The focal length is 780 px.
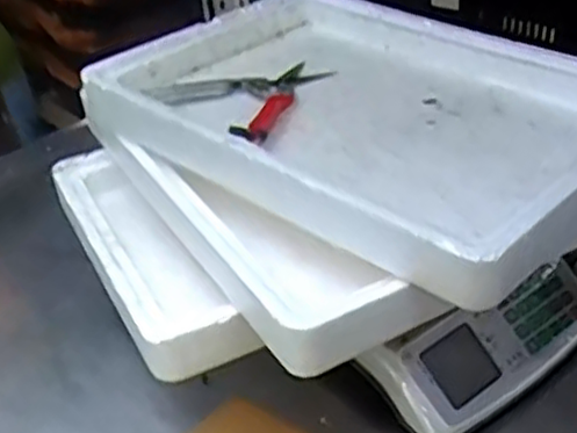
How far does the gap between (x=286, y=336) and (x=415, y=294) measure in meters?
0.089

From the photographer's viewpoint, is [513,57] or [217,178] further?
[513,57]

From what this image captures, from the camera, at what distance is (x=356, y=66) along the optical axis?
82.2 centimetres

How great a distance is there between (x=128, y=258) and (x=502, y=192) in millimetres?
311

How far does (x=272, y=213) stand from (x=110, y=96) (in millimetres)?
203

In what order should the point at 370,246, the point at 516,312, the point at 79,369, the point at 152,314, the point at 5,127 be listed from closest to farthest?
the point at 370,246
the point at 152,314
the point at 516,312
the point at 79,369
the point at 5,127

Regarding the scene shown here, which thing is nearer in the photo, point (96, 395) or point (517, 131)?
point (517, 131)

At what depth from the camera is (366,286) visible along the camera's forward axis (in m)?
0.550

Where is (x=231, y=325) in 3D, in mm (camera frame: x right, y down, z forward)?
(-41, 80, 577)

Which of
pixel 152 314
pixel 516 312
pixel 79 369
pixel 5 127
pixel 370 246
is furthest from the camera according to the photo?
pixel 5 127

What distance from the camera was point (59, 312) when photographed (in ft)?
2.787

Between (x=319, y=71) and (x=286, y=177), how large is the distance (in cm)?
27.3

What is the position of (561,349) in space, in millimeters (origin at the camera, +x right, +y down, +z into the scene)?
(245, 120, 688)

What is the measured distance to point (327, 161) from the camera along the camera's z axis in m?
0.633

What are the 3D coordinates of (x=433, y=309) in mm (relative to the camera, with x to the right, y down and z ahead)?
(98, 63, 522)

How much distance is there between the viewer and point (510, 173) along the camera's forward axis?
1.979 ft

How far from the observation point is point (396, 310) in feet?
1.686

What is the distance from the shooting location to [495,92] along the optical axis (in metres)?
0.739

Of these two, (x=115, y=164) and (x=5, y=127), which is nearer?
(x=115, y=164)

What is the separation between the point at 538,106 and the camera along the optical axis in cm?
69.1

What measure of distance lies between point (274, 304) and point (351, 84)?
12.70 inches

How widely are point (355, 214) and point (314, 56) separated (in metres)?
0.367

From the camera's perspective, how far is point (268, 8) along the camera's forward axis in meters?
0.881
